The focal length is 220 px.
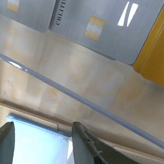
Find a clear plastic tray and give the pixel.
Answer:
[38,75]

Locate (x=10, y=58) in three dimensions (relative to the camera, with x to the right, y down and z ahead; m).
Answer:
(-0.055, -0.018, 0.161)

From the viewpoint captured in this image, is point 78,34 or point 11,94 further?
point 11,94

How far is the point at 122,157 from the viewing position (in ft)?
0.290

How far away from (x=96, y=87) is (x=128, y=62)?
0.031 metres

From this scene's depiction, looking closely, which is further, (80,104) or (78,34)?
(80,104)

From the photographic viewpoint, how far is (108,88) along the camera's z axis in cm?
14.1

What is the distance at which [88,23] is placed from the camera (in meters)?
0.121

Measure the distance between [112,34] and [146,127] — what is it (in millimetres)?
62

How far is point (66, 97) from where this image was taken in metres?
0.154

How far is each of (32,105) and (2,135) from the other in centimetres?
6.3

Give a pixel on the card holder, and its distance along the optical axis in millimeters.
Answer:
[34,150], 173 millimeters

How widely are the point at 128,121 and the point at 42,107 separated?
0.064m

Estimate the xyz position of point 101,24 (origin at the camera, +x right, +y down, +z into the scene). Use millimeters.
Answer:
(10, -30, 119)

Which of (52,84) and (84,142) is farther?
(52,84)

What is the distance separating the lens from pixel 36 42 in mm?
150

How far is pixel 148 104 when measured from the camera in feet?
0.443

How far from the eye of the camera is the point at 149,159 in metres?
0.146

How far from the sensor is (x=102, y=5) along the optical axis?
0.116m
